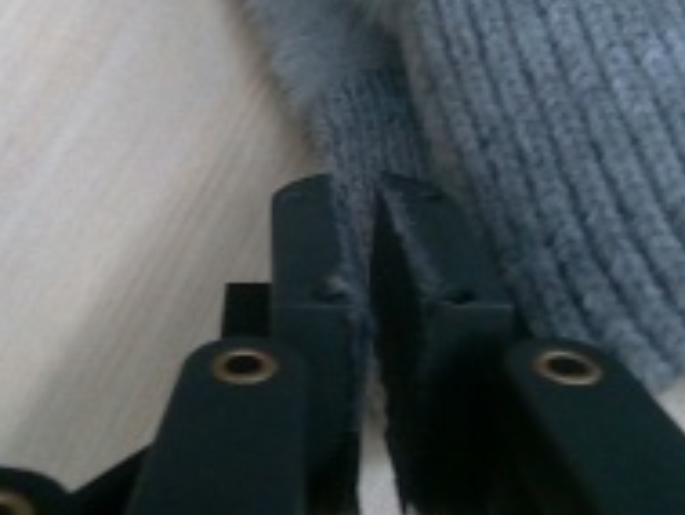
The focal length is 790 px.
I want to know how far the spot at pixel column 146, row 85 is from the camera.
Roughly 15.2 cm
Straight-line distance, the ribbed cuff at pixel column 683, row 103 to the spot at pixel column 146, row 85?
Roughly 10.0 cm
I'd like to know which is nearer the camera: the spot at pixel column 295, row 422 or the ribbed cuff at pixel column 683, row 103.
The spot at pixel column 295, row 422
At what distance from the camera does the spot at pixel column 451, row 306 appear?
Roughly 7.8 cm
